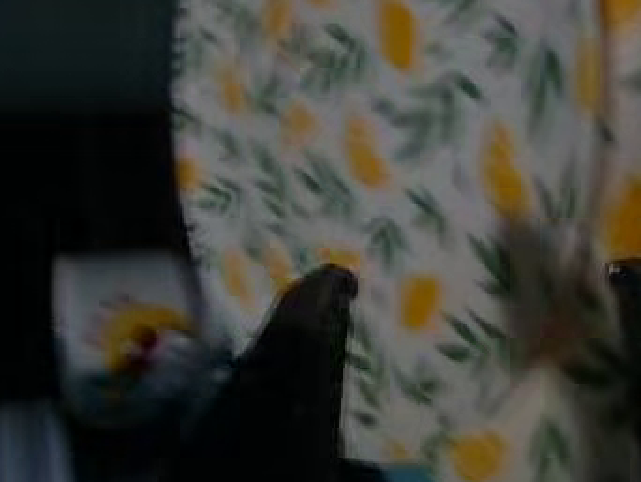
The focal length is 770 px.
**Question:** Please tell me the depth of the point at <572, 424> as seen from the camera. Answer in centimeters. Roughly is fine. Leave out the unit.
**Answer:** 14

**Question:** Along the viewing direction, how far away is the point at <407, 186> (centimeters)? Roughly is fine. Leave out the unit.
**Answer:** 18

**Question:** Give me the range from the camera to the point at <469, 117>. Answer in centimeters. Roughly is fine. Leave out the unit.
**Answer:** 17

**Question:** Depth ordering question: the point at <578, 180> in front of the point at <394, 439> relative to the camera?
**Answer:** yes

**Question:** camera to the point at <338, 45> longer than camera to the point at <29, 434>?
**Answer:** no

